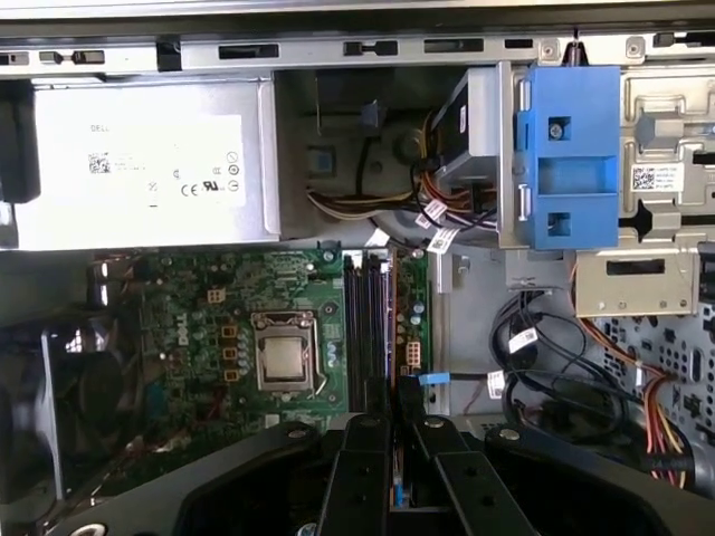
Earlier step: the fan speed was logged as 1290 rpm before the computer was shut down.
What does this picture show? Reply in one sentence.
It shows the inside of an open desktop computer case seen from above, with a black gripper reaching in from the bottom edge.
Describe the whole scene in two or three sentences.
An open computer chassis holds a silver power supply at the upper left and a green motherboard below it. A bright blue plastic bracket sits at the upper right, with bundles of cables in the middle and lower right. Black gripper fingers extend into view from the bottom.
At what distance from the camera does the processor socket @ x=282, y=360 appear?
0.360m
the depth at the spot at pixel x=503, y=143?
0.203m
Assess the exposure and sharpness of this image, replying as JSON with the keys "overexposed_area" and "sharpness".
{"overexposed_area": "part of the label on the power supply", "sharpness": "slightly soft"}
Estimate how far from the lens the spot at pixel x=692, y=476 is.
0.237m
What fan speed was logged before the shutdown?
The logged fan speed was 1290 rpm.
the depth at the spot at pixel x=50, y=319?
0.243m
